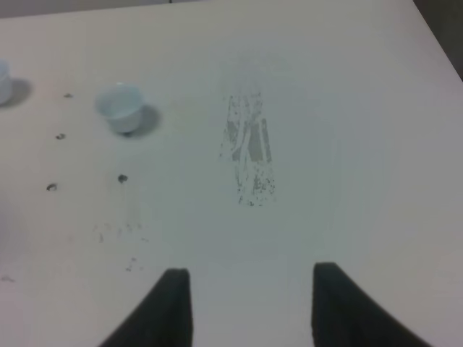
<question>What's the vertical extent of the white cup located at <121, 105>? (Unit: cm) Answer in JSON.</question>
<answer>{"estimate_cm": 4.2}</answer>
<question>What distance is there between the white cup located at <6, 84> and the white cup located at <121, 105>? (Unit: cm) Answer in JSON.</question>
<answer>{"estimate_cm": 15.9}</answer>
